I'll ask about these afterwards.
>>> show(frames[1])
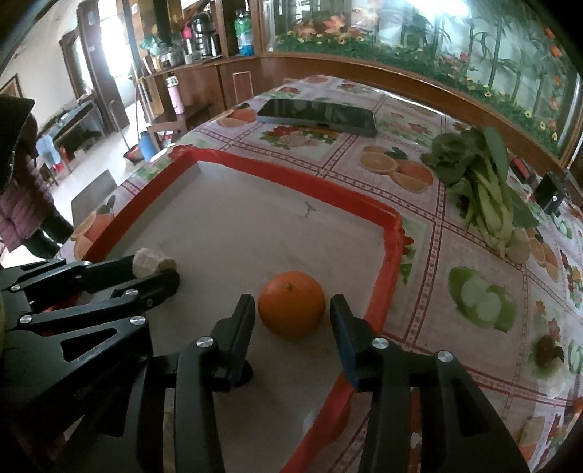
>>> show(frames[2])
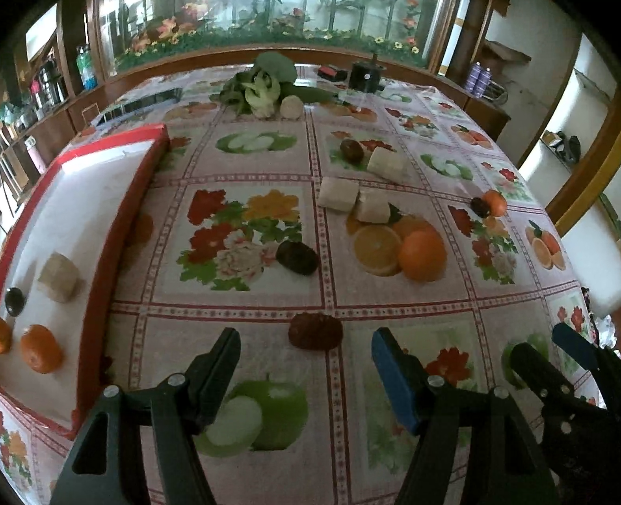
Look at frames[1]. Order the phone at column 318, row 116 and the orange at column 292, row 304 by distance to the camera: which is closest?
Pretty sure it's the orange.
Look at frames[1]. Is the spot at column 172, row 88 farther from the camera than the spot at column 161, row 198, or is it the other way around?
The more distant is the spot at column 172, row 88.
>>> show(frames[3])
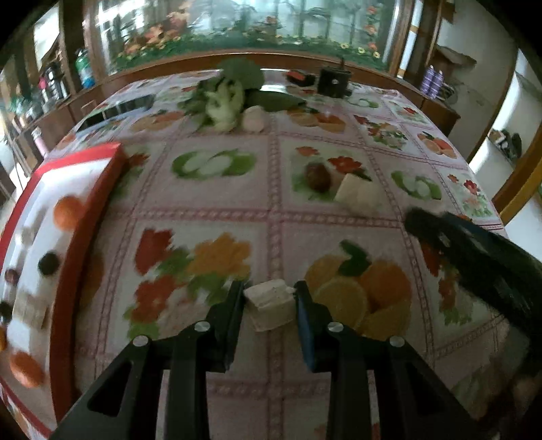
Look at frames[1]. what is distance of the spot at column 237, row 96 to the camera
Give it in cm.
Roughly 108 centimeters from the viewpoint.
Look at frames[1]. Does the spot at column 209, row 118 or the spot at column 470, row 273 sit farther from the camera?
My answer is the spot at column 209, row 118.
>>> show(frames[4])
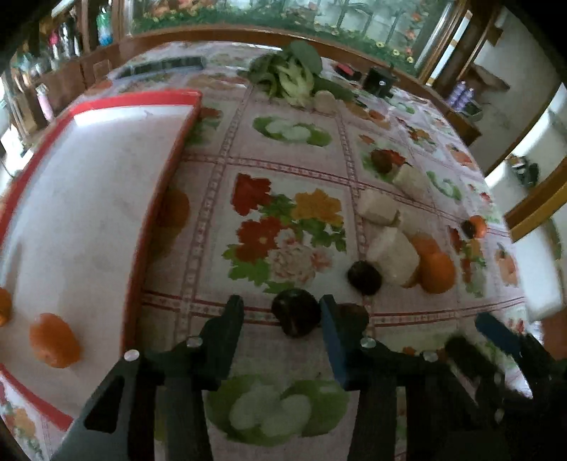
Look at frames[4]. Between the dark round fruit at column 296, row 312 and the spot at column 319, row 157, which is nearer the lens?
The dark round fruit at column 296, row 312 is the nearer one.
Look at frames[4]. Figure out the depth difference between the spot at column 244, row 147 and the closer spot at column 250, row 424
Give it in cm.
by 9 centimeters
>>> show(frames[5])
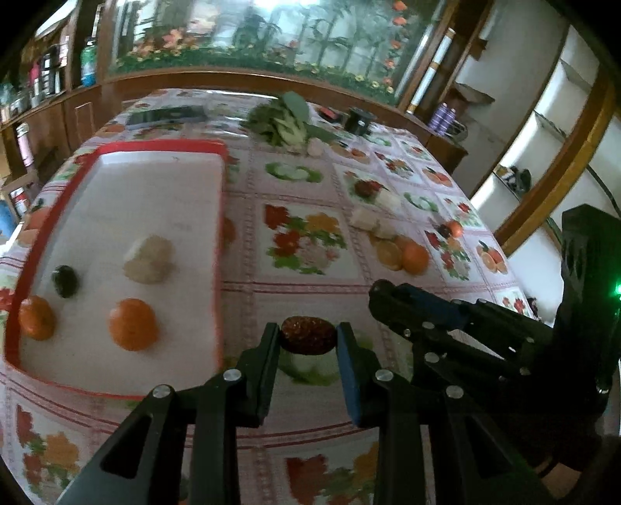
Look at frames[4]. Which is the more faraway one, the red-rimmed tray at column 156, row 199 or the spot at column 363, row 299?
That would be the spot at column 363, row 299.
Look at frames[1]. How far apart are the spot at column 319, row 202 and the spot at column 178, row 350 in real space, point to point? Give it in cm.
That's roughly 14 centimeters.
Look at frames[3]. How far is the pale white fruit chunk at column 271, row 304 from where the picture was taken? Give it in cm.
I'd estimate 10 centimeters.
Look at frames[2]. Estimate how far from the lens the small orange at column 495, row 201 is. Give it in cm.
It's 21 centimeters away.
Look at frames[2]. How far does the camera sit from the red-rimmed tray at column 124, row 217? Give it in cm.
That's 14 centimeters.
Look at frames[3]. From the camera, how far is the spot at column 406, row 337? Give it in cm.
Roughly 11 centimeters from the viewpoint.
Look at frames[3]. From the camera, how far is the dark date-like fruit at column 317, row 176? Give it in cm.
Close to 17 centimeters.
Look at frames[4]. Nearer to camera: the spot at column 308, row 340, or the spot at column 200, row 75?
It's the spot at column 308, row 340.
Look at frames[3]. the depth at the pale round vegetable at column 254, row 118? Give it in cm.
21 centimeters from the camera.
